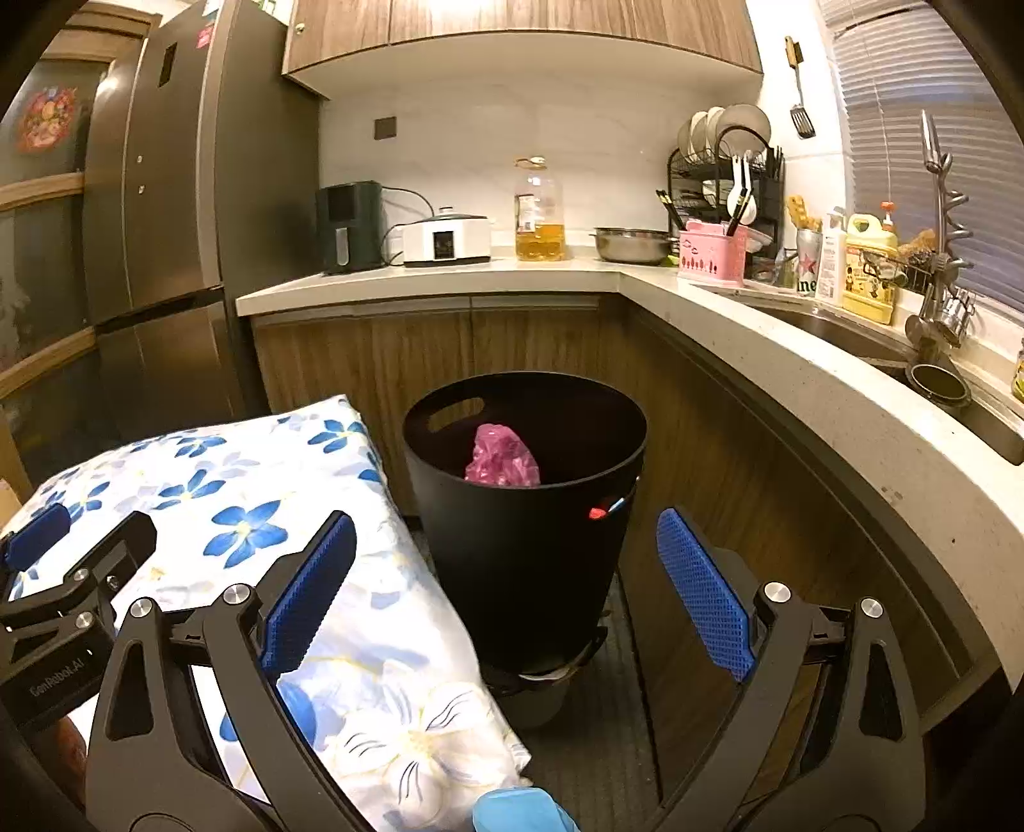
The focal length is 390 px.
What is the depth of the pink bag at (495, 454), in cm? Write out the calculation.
Real size ≈ 7.2 cm
Opposite edges: (473, 452), (534, 459)
Apparent size = √((534 - 473)² + (459 - 452)²) = 61 px
Depth = focal length × real size / apparent size = 390 × 7.2 / 61 = 46.0 cm
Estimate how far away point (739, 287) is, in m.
0.696
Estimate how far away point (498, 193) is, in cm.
123.1
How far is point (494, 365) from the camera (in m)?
0.922
